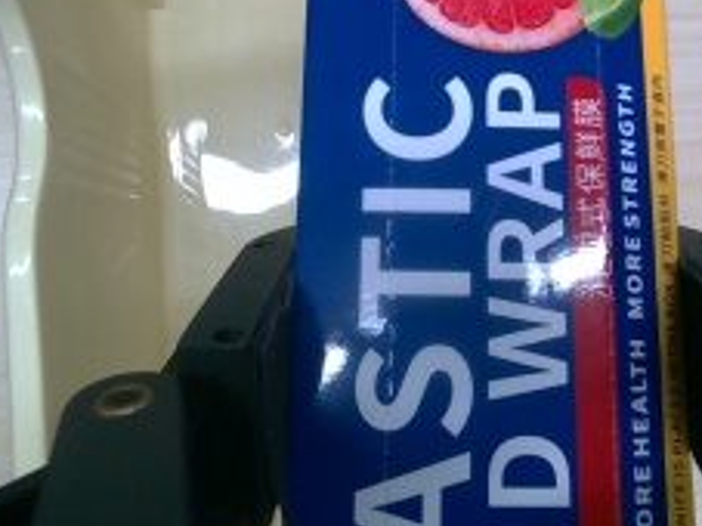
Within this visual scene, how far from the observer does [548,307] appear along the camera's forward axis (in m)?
0.086

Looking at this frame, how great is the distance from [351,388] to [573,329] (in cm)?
3.0

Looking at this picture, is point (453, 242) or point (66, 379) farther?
point (66, 379)

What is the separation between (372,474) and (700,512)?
40.0 centimetres

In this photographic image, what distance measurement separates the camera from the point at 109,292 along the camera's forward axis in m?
0.290

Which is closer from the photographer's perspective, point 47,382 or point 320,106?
point 320,106

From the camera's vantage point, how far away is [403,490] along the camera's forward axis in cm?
8.4

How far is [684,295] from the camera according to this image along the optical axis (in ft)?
0.279

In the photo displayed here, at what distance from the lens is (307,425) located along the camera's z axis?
8.6 cm

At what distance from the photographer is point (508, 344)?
8.5cm

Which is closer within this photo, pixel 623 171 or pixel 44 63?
pixel 623 171

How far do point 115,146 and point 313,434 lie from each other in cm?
25.5

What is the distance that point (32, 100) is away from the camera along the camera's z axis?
235mm

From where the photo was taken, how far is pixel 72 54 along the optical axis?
0.266 meters

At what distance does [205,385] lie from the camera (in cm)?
7.3

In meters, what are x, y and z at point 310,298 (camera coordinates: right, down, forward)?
(-0.005, 0.005, 0.089)

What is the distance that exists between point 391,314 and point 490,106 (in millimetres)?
32

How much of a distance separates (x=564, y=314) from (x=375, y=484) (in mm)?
32

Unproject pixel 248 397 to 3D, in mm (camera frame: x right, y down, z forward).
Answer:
(-11, 14, 73)

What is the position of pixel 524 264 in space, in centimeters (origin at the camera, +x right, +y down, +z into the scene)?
(2.3, 0.0, 8.7)

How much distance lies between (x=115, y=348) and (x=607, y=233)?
24.8 cm
